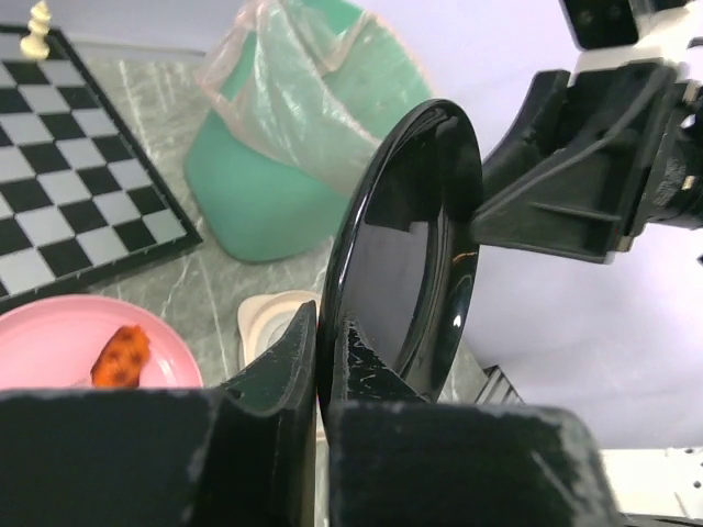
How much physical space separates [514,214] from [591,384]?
0.654 metres

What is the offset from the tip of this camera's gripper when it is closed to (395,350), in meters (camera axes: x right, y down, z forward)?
(0.028, 0.022, 0.053)

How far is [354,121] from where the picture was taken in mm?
361

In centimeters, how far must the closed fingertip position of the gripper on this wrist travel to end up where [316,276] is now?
48.2

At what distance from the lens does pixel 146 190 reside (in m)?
0.487

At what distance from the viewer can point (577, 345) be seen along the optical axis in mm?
723

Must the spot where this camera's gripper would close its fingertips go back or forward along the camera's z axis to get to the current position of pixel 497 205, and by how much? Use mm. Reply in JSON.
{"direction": "forward", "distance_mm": 62}

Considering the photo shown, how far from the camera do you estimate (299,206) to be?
0.464 metres

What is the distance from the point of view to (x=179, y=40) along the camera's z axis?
25.47 inches

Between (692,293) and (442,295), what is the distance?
582 millimetres

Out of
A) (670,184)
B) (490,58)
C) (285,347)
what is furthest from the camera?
(490,58)

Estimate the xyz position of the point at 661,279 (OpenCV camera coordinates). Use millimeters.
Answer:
(457, 19, 623)

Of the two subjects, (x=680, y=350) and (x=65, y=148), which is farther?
(x=680, y=350)

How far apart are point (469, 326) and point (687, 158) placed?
0.607 metres

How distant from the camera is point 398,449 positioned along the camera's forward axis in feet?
0.104

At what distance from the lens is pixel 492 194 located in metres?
0.237

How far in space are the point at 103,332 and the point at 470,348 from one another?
0.646m

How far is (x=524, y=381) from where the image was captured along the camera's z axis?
79.9 cm

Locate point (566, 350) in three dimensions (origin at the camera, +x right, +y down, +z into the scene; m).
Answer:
(0.373, 0.146, 0.737)

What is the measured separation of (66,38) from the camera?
1.684ft

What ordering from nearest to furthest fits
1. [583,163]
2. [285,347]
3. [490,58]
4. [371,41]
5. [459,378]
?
[285,347] → [583,163] → [371,41] → [490,58] → [459,378]

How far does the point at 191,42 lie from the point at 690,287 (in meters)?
0.827

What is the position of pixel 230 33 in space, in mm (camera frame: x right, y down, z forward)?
(-112, -218, 398)

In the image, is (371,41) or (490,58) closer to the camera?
(371,41)

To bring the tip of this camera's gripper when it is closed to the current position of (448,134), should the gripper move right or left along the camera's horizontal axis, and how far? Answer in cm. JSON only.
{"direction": "right", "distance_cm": 4.8}

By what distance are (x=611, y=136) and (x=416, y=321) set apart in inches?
5.22

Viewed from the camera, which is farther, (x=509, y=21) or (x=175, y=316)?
(x=509, y=21)
